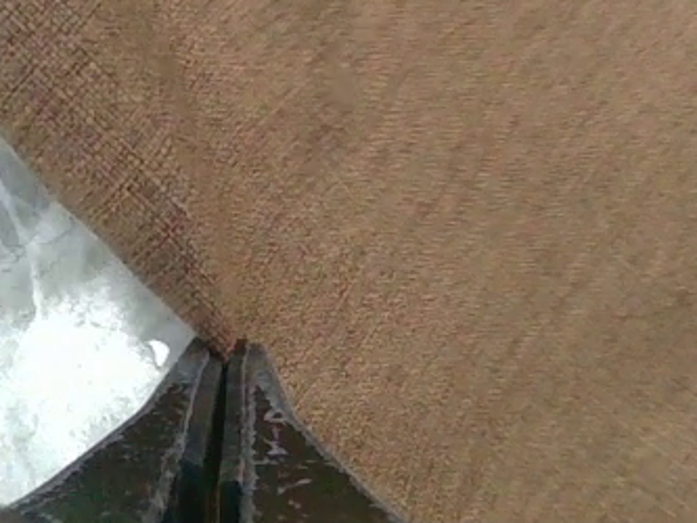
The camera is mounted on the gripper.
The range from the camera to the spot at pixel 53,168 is 148 mm.
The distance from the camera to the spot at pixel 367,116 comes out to 184 mm.
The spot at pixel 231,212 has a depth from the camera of 171 mm.
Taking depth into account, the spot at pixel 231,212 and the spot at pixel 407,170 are 40 mm apart.
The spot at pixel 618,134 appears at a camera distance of 209 mm.
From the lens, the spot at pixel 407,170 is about 190 mm away.
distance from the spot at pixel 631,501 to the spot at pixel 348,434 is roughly 67 mm
